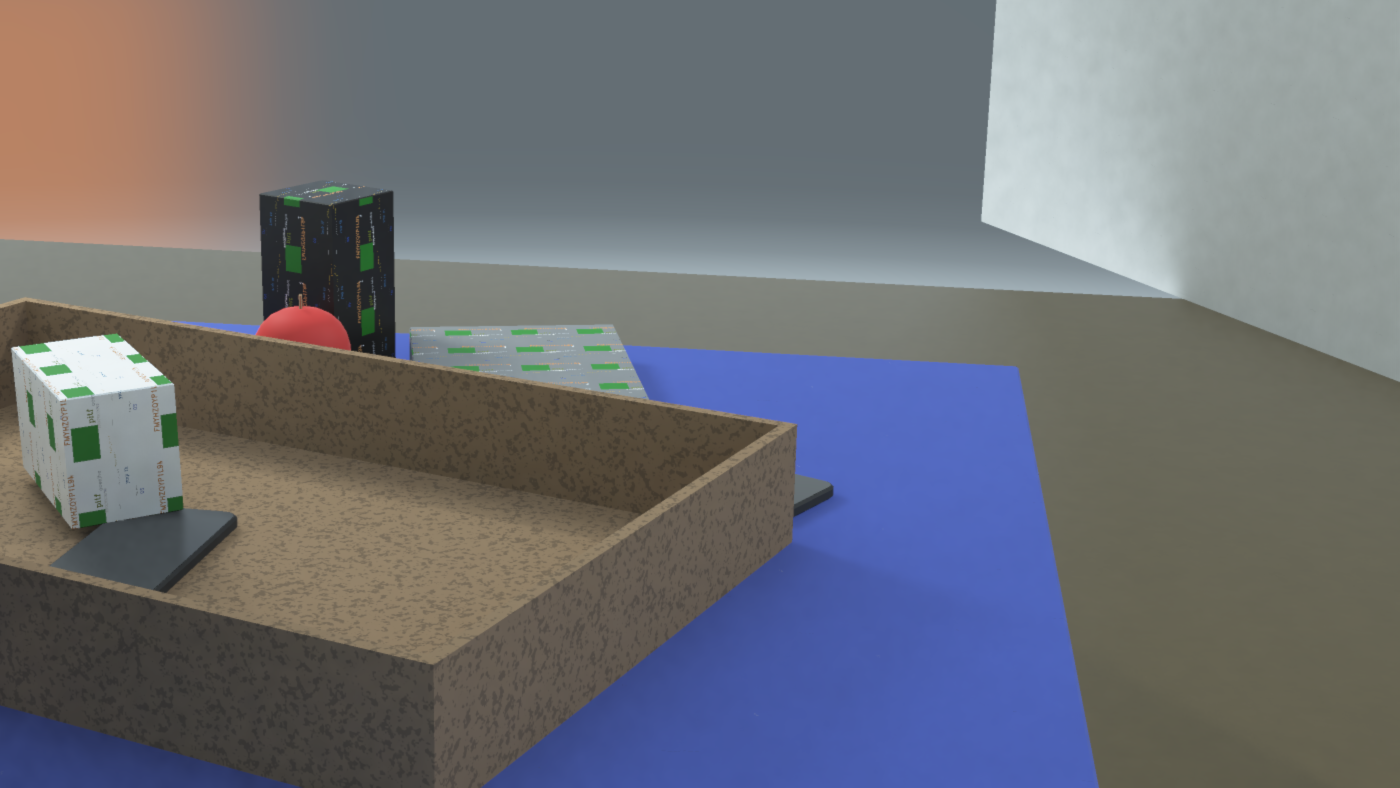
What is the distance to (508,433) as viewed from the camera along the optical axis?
1.29 meters

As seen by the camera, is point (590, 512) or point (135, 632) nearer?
point (135, 632)

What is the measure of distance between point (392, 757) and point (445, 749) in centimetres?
2.4

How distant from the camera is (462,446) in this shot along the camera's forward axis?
1304 mm

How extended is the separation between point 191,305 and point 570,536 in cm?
432.0

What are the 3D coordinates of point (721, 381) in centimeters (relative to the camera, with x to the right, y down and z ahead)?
(1.7, -1.0, 156.2)

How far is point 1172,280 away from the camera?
577.5 centimetres

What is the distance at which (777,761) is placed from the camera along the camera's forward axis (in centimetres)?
94.5

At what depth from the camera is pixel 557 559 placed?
1179mm

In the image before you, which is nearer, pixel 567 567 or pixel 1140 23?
pixel 567 567

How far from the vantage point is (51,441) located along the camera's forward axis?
1196 mm

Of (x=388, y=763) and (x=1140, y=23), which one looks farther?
(x=1140, y=23)

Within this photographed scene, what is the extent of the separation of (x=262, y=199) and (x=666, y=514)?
59.6cm

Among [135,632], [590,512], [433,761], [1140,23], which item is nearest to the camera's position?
[433,761]

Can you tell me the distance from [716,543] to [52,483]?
410mm

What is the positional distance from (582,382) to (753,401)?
0.14 meters

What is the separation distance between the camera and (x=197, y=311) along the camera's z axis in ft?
17.31

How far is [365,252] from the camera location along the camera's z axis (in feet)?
5.01

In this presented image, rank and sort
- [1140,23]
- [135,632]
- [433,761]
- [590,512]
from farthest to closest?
[1140,23] → [590,512] → [135,632] → [433,761]

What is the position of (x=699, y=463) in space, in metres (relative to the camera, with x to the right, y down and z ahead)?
(0.000, 0.042, 1.232)

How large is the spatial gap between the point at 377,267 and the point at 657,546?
22.43 inches

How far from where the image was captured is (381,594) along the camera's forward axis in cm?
112.0

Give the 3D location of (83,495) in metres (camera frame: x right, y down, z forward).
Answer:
(-0.360, 0.059, 1.181)
